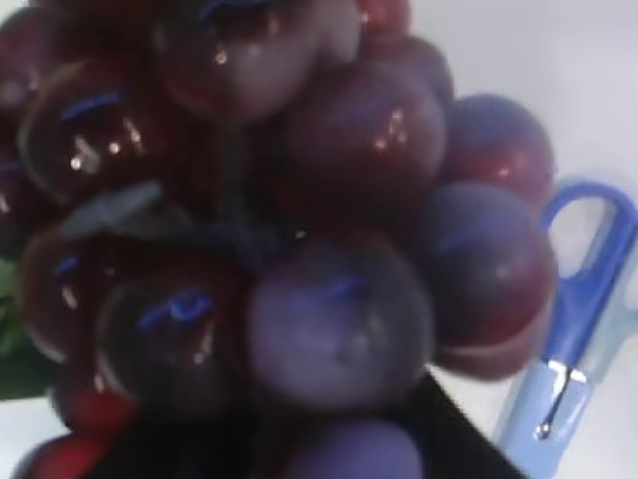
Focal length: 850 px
Prompt: What's the distance from my viewpoint to point (569, 476)? Measure in cm.
Response: 26.7

Prompt: Depth reading at point (421, 30)? Measure in cm.
Response: 25.9

Prompt: Say the depth of point (609, 251). Measure in cm.
Response: 25.8

Prompt: From the camera, how far is point (472, 407)? Measure in cm.
Response: 26.5

Prompt: does point (502, 42) exceed 50 cm in distance from the camera
Response: no

